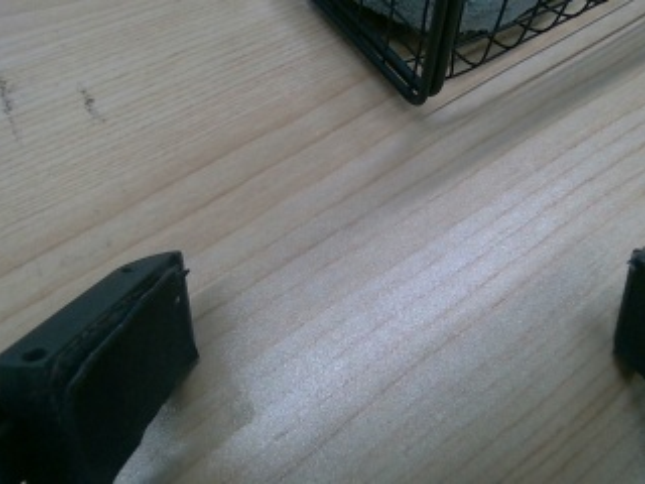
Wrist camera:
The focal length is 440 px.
- the spot at pixel [109, 275] z distance from camera (cm): 7.5
- 3D distance between the spot at pixel [279, 414] and the spot at pixel [224, 374] (cm): 1.5
- measured distance the spot at pixel [283, 442] to the spot at pixel [361, 214] (cm): 5.5
- dist the spot at pixel [339, 61] to the spot at pixel [109, 275] (cm): 9.5
